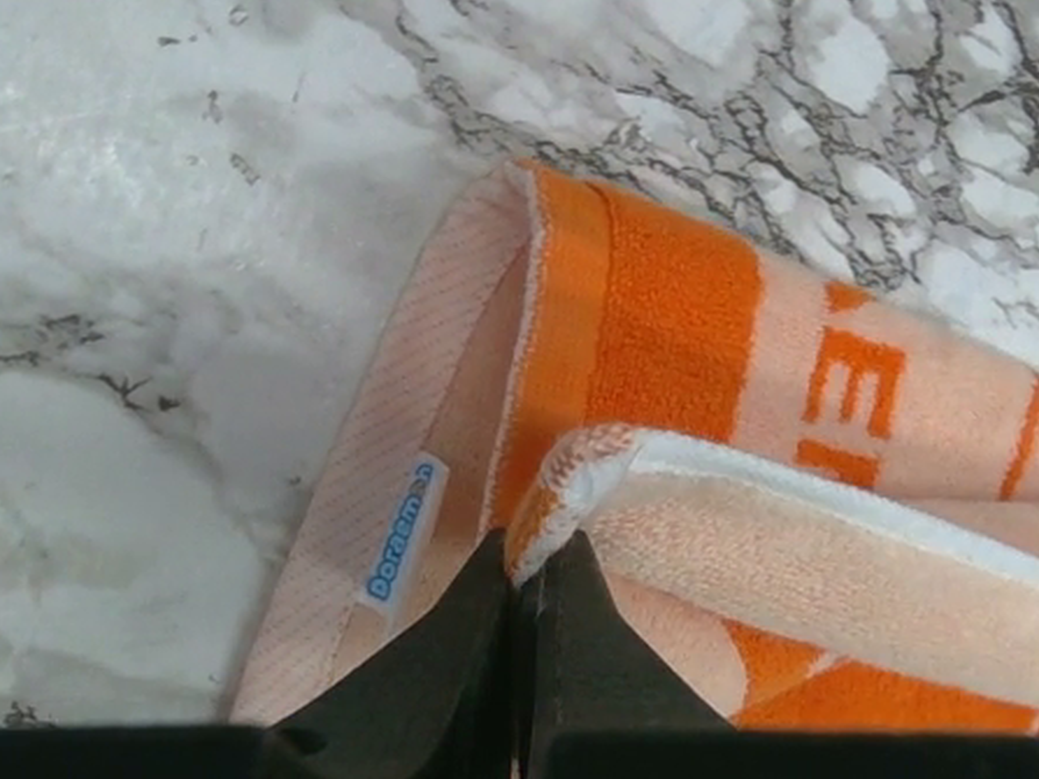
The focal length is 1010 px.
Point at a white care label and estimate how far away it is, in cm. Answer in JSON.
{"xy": [387, 584], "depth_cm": 20.0}
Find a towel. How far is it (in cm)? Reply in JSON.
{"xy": [921, 545], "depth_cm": 17.3}
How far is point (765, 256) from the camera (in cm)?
21.7
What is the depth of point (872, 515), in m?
0.166
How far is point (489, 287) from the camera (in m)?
0.202
